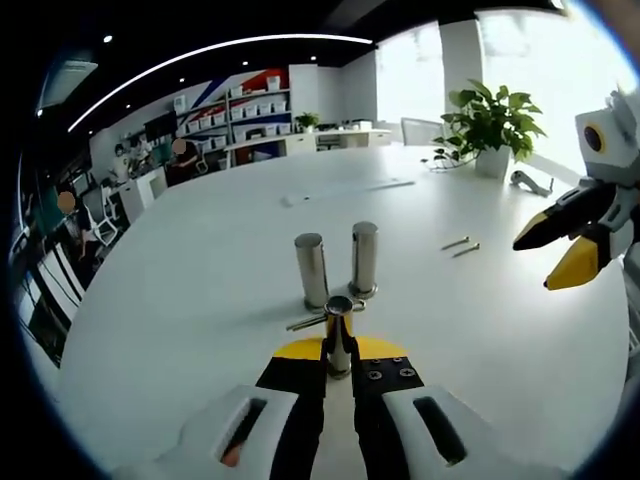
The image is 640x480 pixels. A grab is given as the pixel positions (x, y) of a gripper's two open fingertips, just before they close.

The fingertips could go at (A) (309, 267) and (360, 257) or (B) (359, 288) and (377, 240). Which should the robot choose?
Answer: B

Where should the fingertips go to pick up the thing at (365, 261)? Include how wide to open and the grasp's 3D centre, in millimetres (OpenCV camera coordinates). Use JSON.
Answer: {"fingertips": [[338, 252], [393, 265]], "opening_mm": 48, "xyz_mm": [25, 11, 171]}

